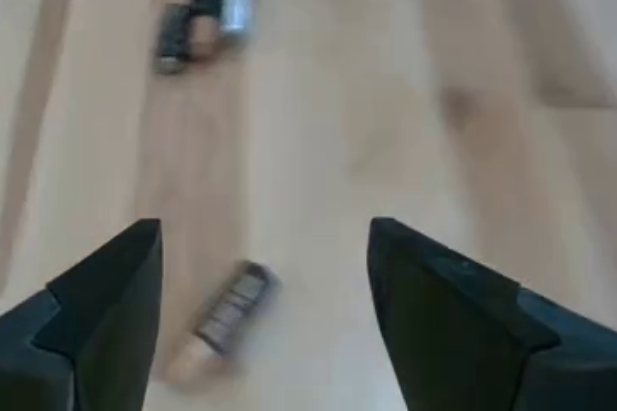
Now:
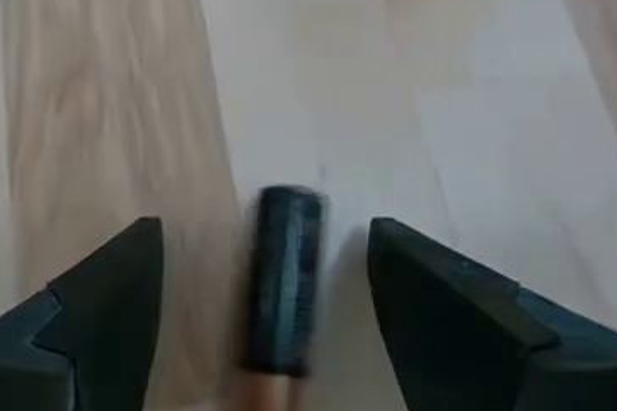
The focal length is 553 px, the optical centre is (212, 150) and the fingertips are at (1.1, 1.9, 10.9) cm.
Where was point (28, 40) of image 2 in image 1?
[148, 171]
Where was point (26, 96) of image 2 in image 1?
[142, 201]
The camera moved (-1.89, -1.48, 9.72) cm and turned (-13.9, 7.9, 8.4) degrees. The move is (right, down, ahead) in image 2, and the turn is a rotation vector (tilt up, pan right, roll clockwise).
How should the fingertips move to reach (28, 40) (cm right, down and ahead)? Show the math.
Same point in image 1: (148, 171)
Lens distortion: small
Corrected for the turn = (148, 171) rotated by (13.9, -7.9, -8.4) degrees = (61, 50)
Parallax in x = 61 - 28 = 33 px
Pixels from centre = 61 - 212 = -151 px
Depth = (focal length * move right - pixels from centre * move ahead) / parallax = (553 * (-1.89) - (-151) * 9.72) / 33 = (-1045.17 - (-1467.72)) / 33 = 422.55 / 33 = 12.8 cm
Right of the camera = (x - centre x) * depth / focal length = (28 - 212) * 12.8 / 553 = -4.3 cm
Down from the camera = (y - centre y) * depth / focal length = (40 - 150) * 12.8 / 553 = -2.5 cm
From the fingertips = (right, down, depth) - fingertips = (-4.3, -2.5, 12.8) - (1.1, 1.9, 10.9) = (-5.4, -4.4, 1.9) cm
Between the fingers? no
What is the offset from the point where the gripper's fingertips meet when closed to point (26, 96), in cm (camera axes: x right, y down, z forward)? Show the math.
Same point in image 1: (142, 201)
Lens distortion: small
Corrected for the turn = (142, 201) rotated by (13.9, -7.9, -8.4) degrees = (61, 82)
Parallax in x = 61 - 26 = 35 px
Pixels from centre = 61 - 212 = -151 px
Depth = (focal length * move right - pixels from centre * move ahead) / parallax = (553 * (-1.89) - (-151) * 9.72) / 35 = (-1045.17 - (-1467.72)) / 35 = 422.55 / 35 = 12.1 cm
Right of the camera = (x - centre x) * depth / focal length = (26 - 212) * 12.1 / 553 = -4.1 cm
Down from the camera = (y - centre y) * depth / focal length = (96 - 150) * 12.1 / 553 = -1.2 cm
From the fingertips = (right, down, depth) - fingertips = (-4.1, -1.2, 12.1) - (1.1, 1.9, 10.9) = (-5.2, -3.1, 1.2) cm
Between the fingers? no
